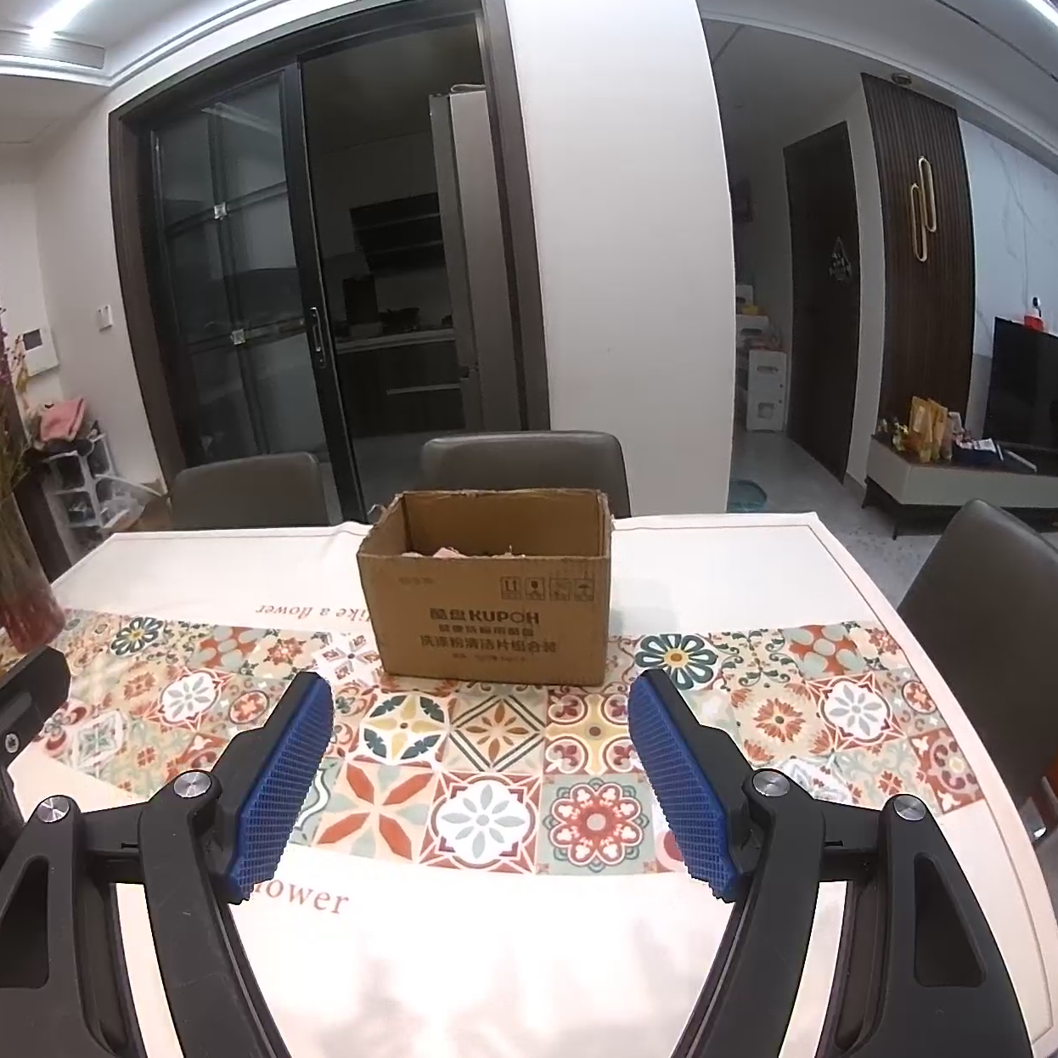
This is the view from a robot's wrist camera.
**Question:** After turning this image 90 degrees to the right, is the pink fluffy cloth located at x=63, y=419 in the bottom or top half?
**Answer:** top

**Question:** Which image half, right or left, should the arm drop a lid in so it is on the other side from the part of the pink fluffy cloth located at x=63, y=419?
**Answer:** right

